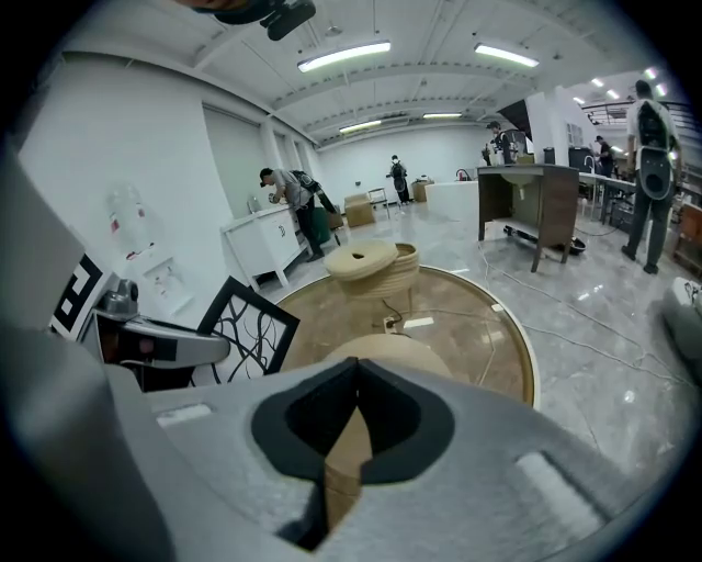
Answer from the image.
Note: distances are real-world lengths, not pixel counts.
From the point at (x=265, y=192) to the point at (x=433, y=232) it is 2.75 metres.
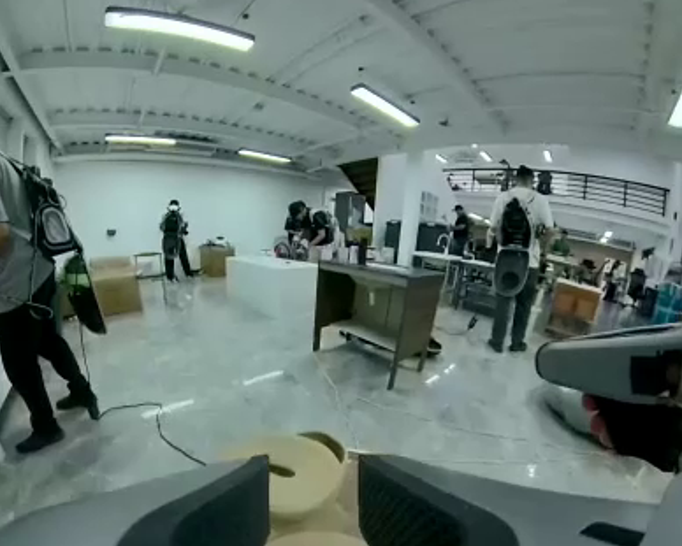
From the point at (x=333, y=320) to the point at (x=382, y=371) it is 0.60 metres.
